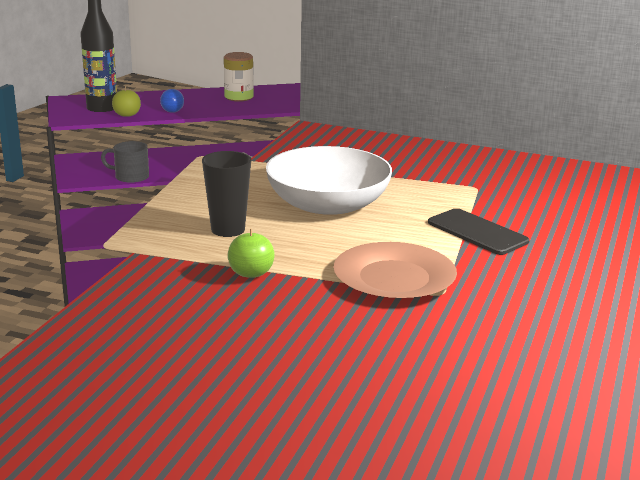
distance camera the plate at (395, 269)
In feet, please. Digits only.
4.5
Between the cup at (227, 191) and the surface at (589, 409), what's closest to the camera?
surface at (589, 409)
What's the z-distance of the phone at (479, 231) from the camera in feet? Digits only.
4.9
Find the depth of the bowl at (328, 176). In feet, please. Digits only.
5.4
